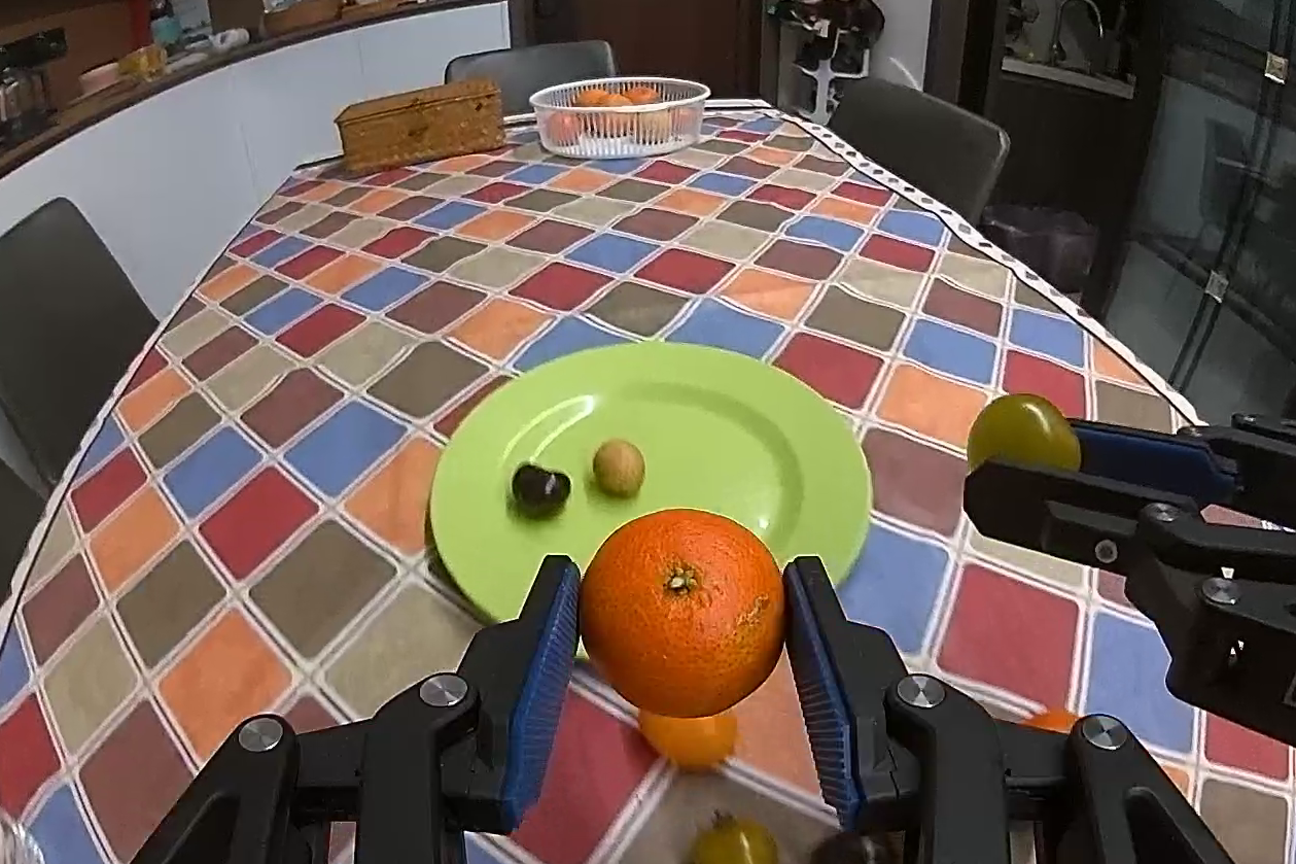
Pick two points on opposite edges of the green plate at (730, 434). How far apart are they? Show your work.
Physical size ≈ 22.2 cm
Opposite edges: (430, 497), (859, 448)
Apparent size = √((859 − 430)² + (497 − 448)²) = 432 px
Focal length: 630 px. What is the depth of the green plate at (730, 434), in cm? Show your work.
Distance = focal length × physical size ÷ apparent size = 630 × 22.2 ÷ 432 = 32.4 cm
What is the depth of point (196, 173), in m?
1.196
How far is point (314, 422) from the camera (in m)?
0.374
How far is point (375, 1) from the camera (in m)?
1.495
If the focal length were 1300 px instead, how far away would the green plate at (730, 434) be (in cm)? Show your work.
Distance = focal length × physical size ÷ apparent size = 1300 × 22.2 ÷ 432 = 66.8 cm
